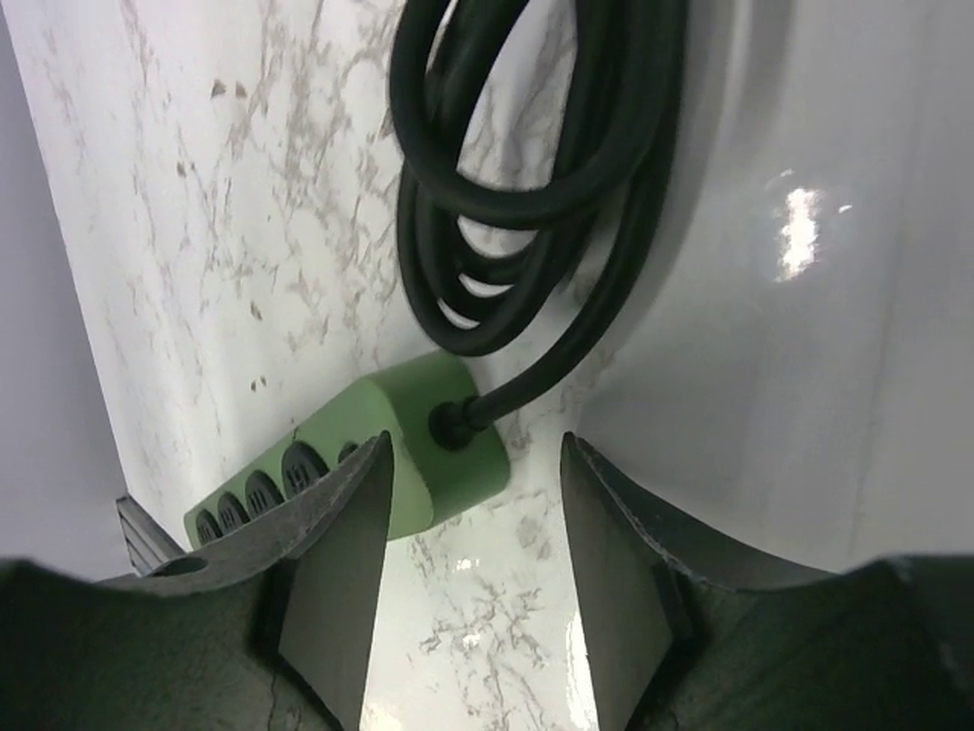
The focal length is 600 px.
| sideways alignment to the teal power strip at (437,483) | left 1.0cm |
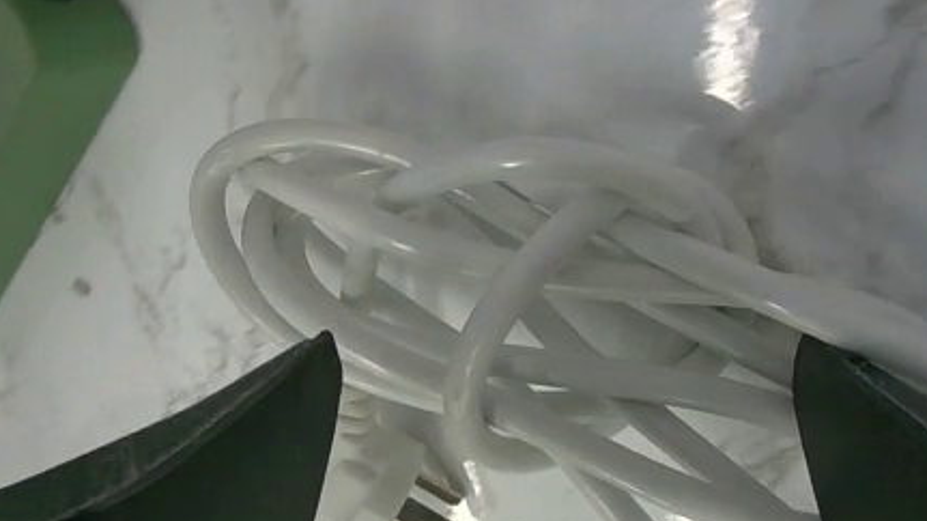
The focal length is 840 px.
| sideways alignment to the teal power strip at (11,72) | left 14.3cm |
